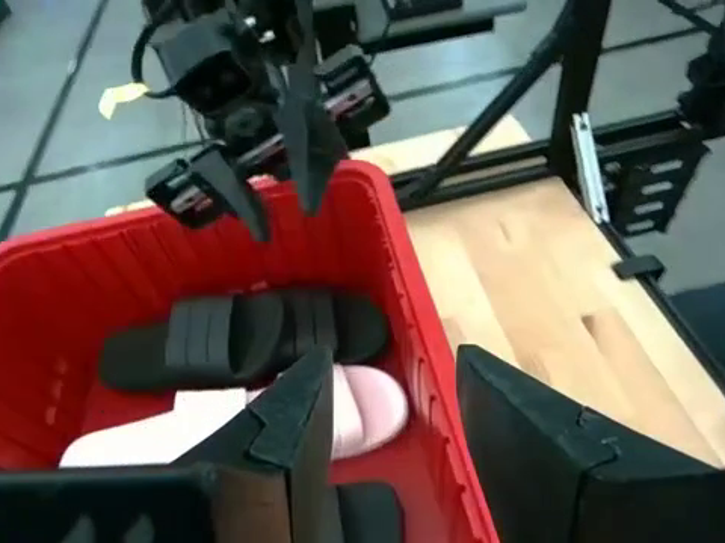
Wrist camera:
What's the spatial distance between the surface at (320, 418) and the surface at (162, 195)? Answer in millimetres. About 316 mm
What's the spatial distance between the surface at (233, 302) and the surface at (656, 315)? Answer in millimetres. About 500 mm
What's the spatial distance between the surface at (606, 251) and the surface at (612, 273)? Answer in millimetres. About 39 mm
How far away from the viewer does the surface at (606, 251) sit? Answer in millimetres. About 657 mm
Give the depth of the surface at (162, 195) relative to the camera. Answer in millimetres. About 351 mm
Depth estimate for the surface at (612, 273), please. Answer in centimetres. About 63.2 cm
